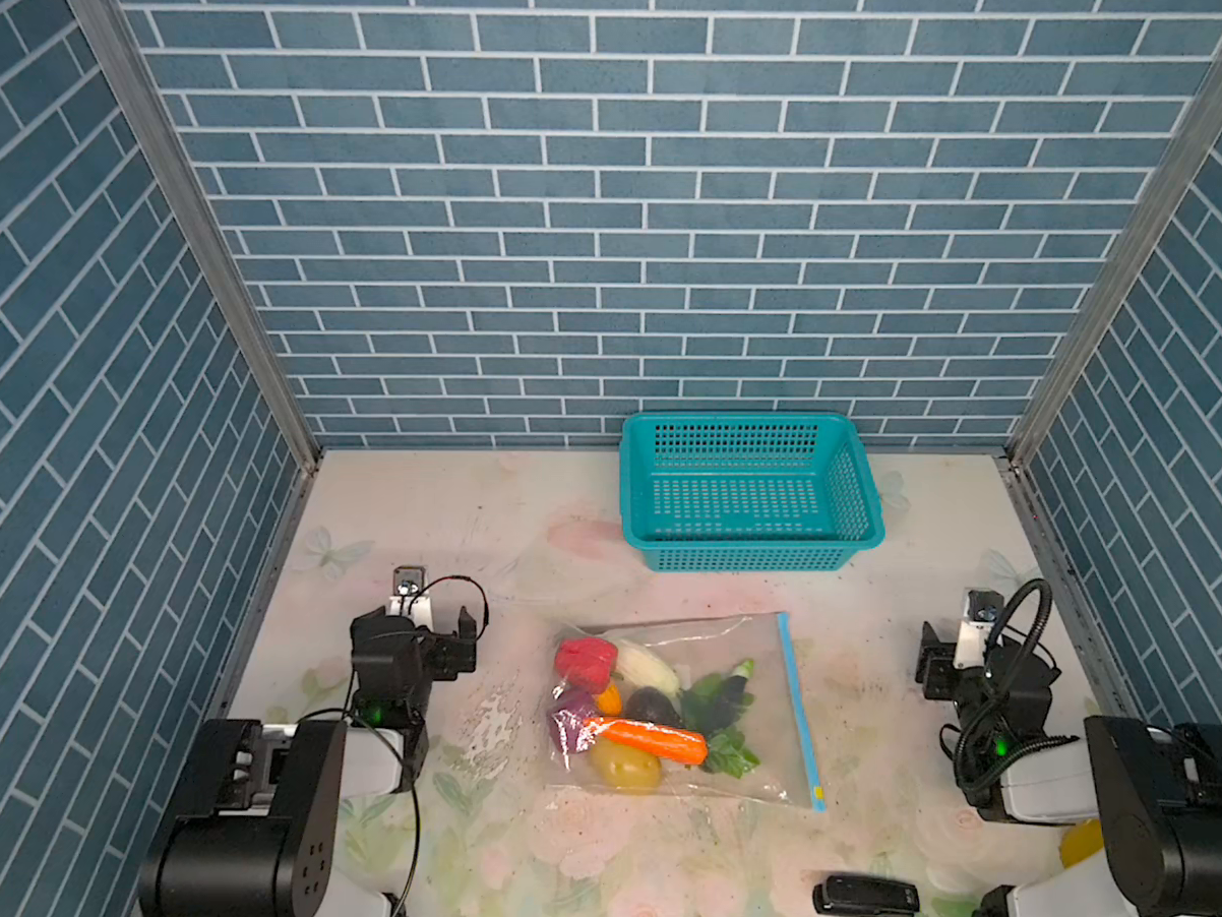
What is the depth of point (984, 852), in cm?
83.9
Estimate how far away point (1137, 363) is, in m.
0.999
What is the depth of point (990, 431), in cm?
124.9
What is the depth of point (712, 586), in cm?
106.7
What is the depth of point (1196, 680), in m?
0.890
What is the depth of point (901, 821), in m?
0.864
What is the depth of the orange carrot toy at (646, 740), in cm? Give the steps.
True size ≈ 14.5 cm
Edge pixels: (584, 726), (709, 754)
Apparent size = √((709 - 584)² + (754 - 726)²) = 128 px
Focal length ≈ 750 px
Distance from the camera = focal length × true size / apparent size = 750 × 14.5 / 128 = 85.0 cm
